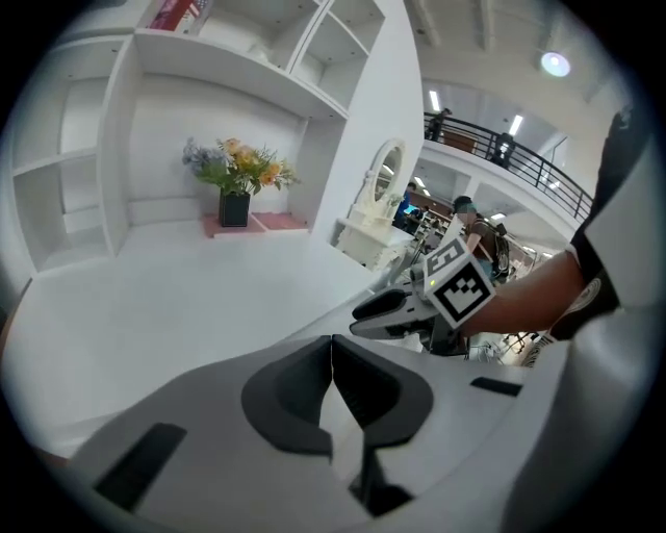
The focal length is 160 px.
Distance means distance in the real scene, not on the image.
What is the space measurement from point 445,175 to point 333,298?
5366 millimetres

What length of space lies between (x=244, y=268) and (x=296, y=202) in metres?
0.504

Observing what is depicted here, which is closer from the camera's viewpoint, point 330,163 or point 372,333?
point 372,333

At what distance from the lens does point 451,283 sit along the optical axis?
0.132m

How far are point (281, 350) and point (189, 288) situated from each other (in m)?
0.299

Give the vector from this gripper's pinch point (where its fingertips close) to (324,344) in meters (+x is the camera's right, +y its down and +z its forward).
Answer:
(-0.013, 0.001, -0.012)

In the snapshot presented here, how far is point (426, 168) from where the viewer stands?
391.9 cm

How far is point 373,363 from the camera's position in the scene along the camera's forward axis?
7.1cm

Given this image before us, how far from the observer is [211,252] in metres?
0.363

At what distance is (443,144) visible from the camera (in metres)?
3.028

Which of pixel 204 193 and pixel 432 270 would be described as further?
pixel 204 193

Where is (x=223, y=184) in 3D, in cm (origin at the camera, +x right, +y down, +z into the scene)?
(-31.4, -22.7, 37.6)

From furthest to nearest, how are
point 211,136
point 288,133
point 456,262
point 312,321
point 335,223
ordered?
point 335,223
point 288,133
point 211,136
point 312,321
point 456,262

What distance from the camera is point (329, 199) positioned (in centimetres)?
103.3

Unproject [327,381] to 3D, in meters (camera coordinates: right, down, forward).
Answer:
(-0.003, 0.086, 0.098)

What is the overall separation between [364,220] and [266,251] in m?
0.973

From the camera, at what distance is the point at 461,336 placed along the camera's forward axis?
175 mm

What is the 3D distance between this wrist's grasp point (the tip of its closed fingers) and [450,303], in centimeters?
11.6

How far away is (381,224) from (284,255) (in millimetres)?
1443

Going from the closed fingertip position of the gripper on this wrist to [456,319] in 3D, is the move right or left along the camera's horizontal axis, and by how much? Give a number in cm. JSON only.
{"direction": "right", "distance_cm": 12.6}

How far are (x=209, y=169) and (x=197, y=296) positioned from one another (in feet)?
1.336

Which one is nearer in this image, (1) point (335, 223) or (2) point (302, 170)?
(2) point (302, 170)

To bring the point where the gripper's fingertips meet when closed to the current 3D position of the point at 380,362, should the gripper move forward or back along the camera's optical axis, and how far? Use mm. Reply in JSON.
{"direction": "back", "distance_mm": 39}

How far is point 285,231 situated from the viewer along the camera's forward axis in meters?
0.620

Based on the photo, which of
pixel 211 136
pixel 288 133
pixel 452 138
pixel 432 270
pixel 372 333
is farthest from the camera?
pixel 452 138

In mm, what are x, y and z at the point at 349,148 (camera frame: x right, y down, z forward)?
(116, -751, 894)

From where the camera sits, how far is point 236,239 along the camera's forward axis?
1.500ft
